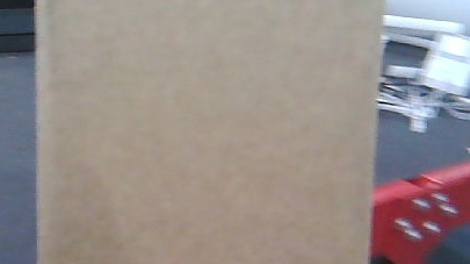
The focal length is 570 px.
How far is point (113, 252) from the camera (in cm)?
8.5
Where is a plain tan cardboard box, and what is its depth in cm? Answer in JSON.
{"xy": [208, 29], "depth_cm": 8.4}
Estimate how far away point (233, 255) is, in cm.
8.7
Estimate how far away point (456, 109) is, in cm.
118.5
